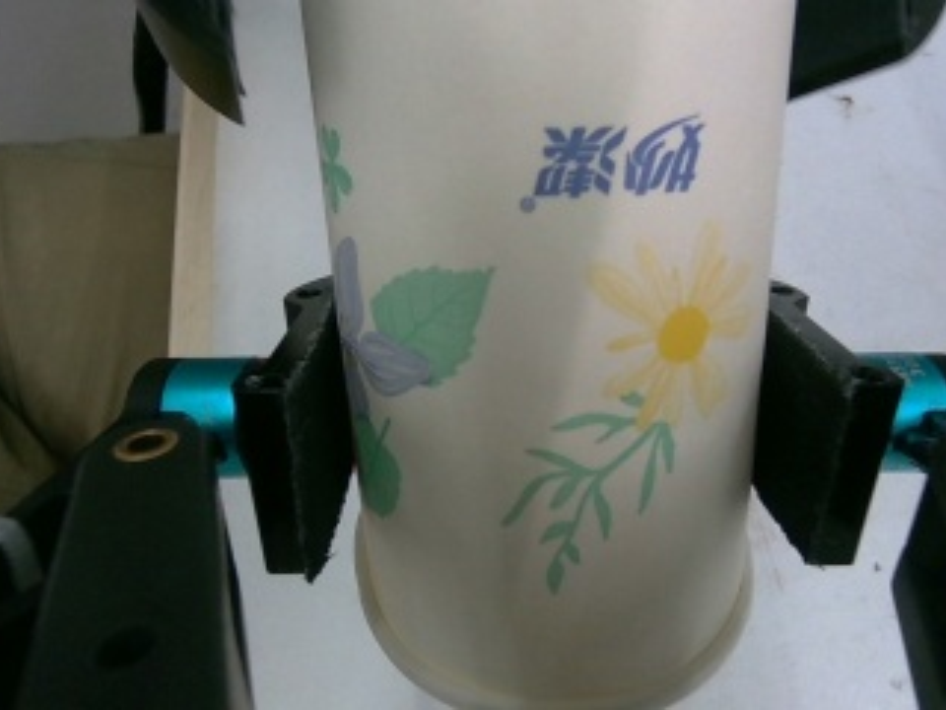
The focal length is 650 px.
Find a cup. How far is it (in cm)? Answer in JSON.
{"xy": [551, 131], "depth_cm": 6.4}
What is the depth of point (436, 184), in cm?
6.8
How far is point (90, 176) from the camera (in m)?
0.337
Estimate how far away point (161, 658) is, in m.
0.047
